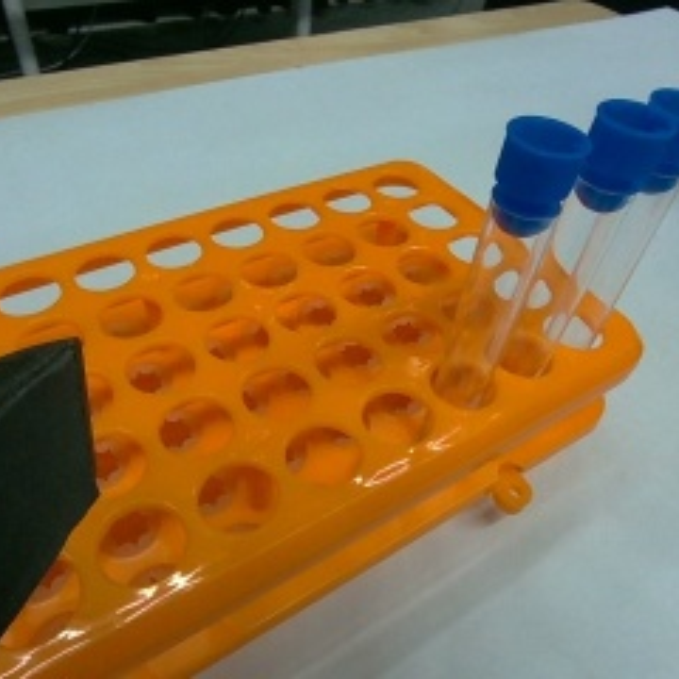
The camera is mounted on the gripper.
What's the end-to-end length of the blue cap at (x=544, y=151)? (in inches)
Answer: Maybe 0.9 inches.
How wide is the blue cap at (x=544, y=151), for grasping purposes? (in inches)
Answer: About 0.6 inches, judging by the image.
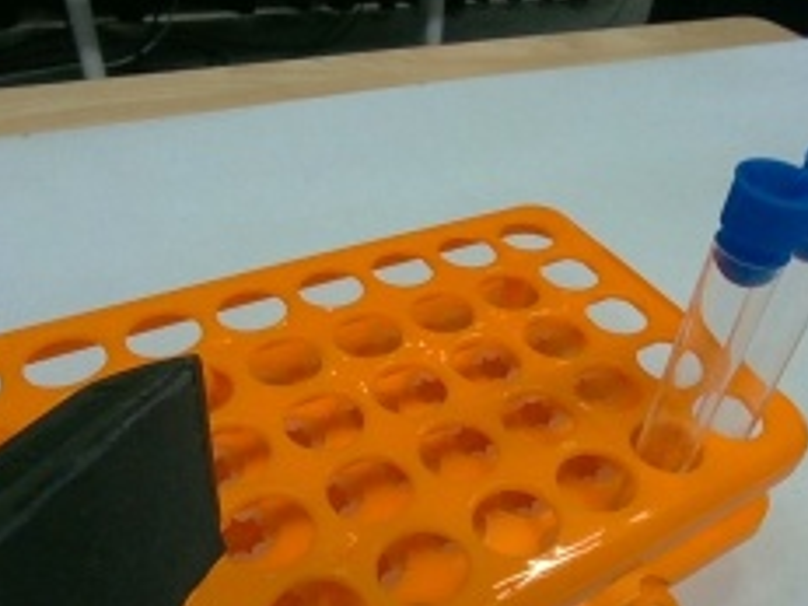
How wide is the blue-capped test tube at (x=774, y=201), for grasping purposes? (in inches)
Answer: About 0.6 inches, judging by the image.
